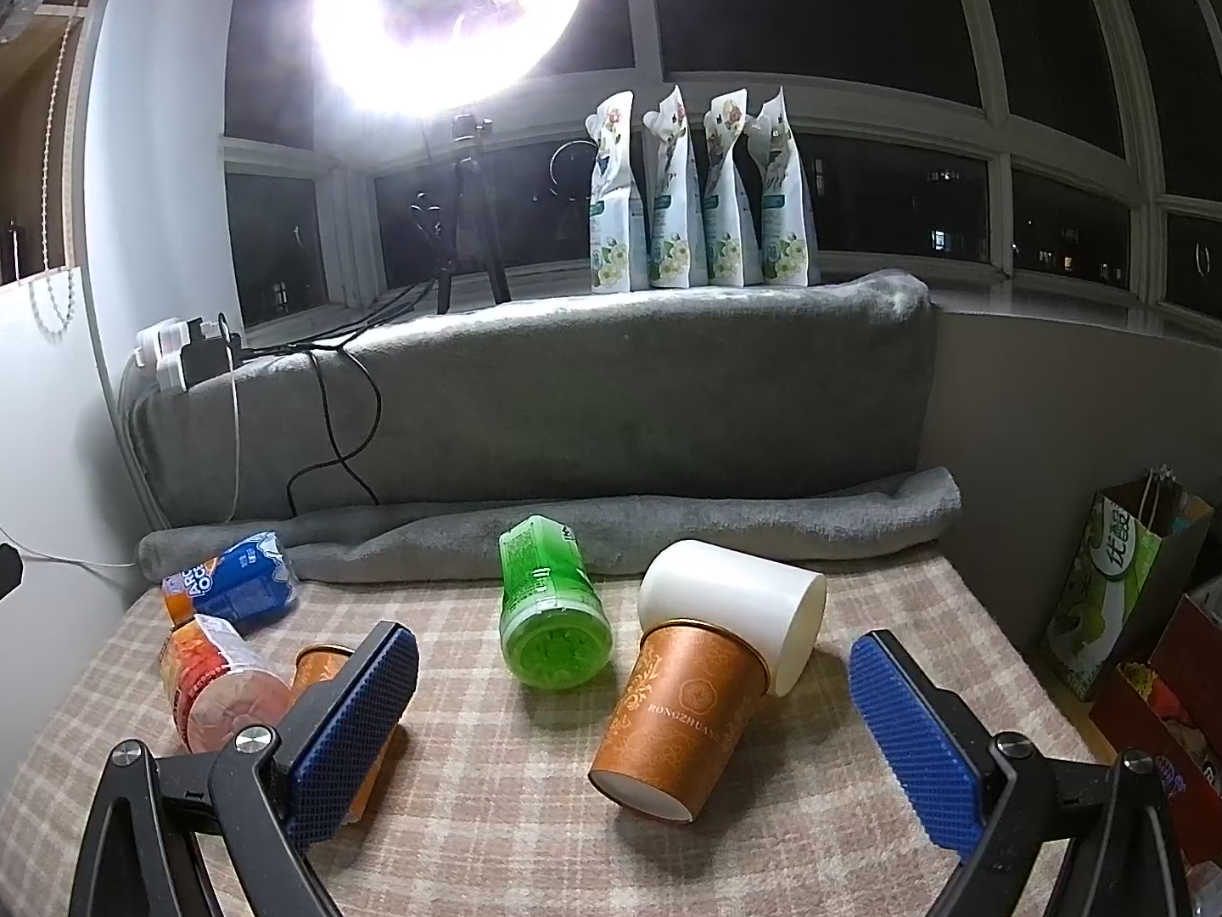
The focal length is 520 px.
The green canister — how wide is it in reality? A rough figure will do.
Roughly 2 in.
